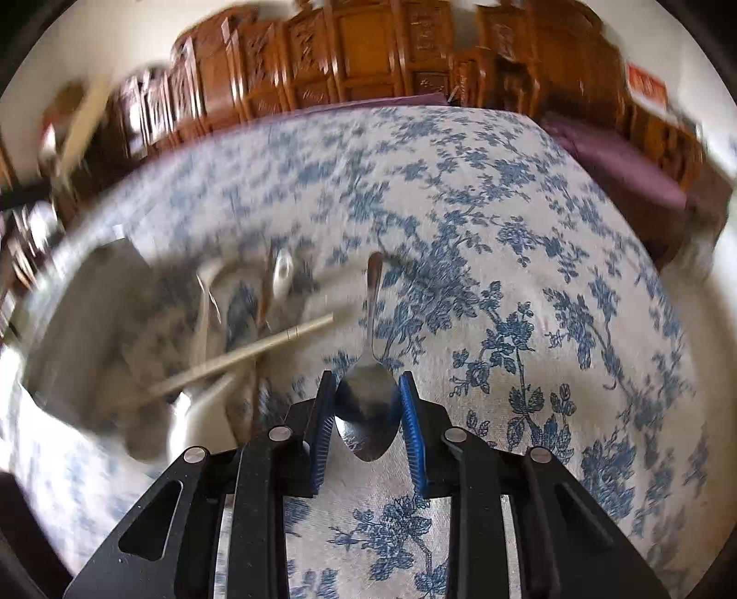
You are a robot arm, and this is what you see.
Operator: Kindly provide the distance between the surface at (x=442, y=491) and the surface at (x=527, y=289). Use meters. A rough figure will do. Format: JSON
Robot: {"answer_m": 0.15}
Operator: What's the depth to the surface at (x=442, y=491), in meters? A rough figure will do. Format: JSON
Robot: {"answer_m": 0.06}
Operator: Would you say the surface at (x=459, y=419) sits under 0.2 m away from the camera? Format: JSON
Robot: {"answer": true}
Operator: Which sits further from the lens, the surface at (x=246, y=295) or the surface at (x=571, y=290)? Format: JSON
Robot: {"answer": "surface at (x=246, y=295)"}
